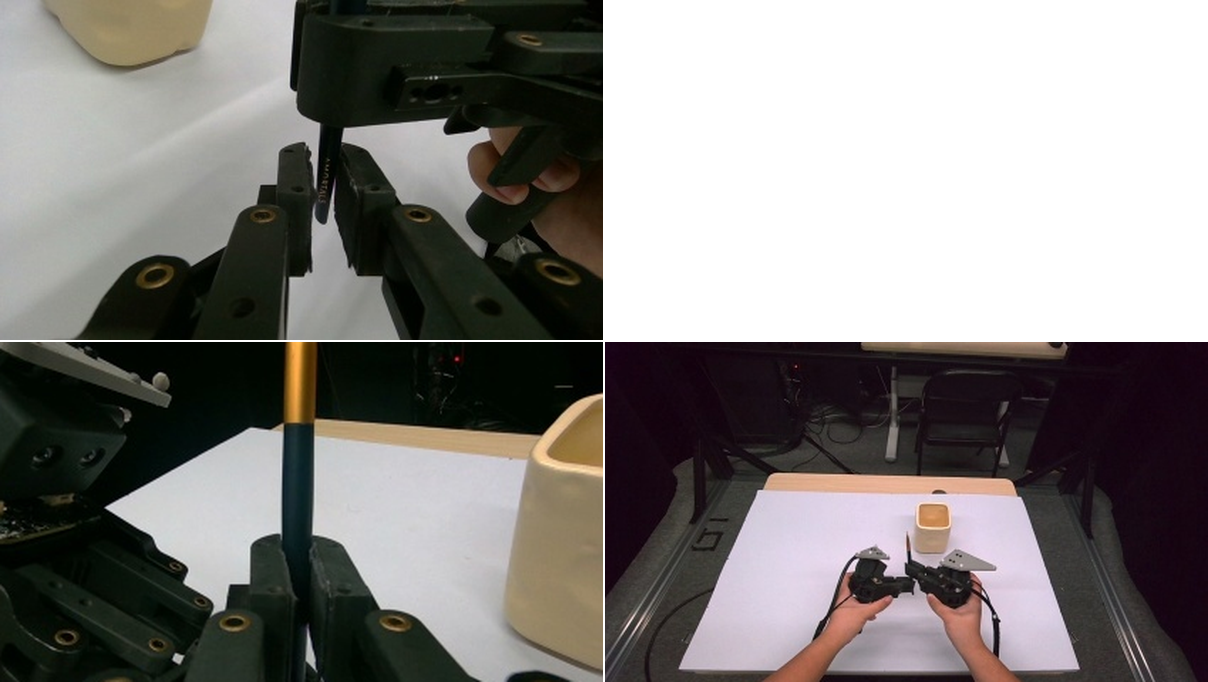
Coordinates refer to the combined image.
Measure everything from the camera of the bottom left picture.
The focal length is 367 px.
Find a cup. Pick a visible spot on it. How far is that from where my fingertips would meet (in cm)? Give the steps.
Where the fingertips would meet: pixel (291, 564), depth ≈ 11.2 cm
Cup: pixel (571, 511), depth ≈ 14.4 cm
Forward = object depth − fingertip depth = 14.4 − 11.2 = 3.2 cm
Right of the fingertips ≈ 11.4 cm
Down from the fingertips ≈ -1.9 cm
Total distance = √(forward² + right² + down²) = √(3.2² + 11.4² + (-1.9)²) = 12.0 cm
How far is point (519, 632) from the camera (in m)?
0.200
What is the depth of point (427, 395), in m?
1.735
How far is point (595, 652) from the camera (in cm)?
17.1
